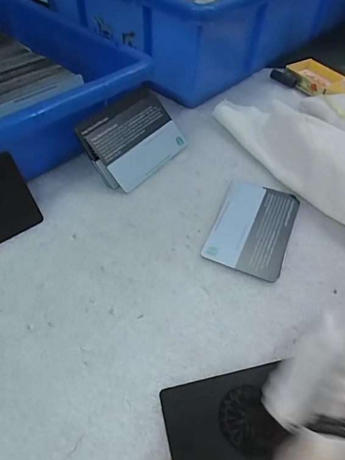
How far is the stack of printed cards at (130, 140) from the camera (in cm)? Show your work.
Edge pixels: (93, 164), (169, 114)
Physical size ≈ 7.6 cm
Size in the image = sqrt((169 - 93)^2 + (164 - 114)^2) = 91 px
Focal length ≈ 360 px
Distance from the camera = focal length * physical size / size in the image = 360 * 7.6 / 91 = 30.1 cm
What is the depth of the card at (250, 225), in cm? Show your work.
Edge pixels: (269, 188), (238, 270)
Physical size ≈ 6.7 cm
Size in the image = sqrt((269 - 238)^2 + (270 - 188)^2) = 88 px
Distance from the camera = focal length * physical size / size in the image = 360 * 6.7 / 88 = 27.4 cm
